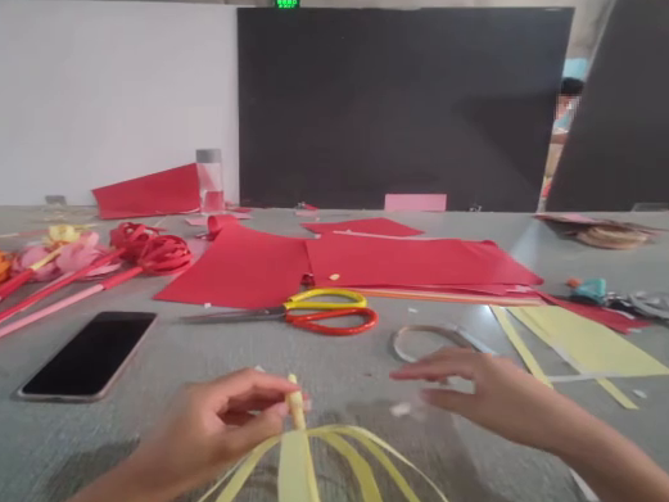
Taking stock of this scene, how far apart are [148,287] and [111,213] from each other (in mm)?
530

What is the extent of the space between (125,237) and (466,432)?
564 millimetres

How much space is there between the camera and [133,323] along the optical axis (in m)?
0.46

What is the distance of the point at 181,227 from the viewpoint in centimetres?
83.7

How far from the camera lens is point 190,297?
1.768 ft

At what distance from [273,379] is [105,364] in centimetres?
22.0

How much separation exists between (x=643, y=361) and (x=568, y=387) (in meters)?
0.11

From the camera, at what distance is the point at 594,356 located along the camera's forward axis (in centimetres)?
47.0

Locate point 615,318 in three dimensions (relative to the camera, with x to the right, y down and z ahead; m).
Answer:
(0.343, 0.111, 0.550)

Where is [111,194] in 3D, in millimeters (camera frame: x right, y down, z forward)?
(-571, -194, 988)

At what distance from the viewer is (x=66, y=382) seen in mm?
364

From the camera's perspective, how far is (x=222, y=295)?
1.797 feet

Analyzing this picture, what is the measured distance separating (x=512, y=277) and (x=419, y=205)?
1.603ft

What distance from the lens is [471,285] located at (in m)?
0.61

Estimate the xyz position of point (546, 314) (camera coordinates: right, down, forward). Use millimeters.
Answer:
(265, 106, 556)

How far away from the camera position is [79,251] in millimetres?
563

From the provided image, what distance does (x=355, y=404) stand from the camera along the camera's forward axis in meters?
0.37
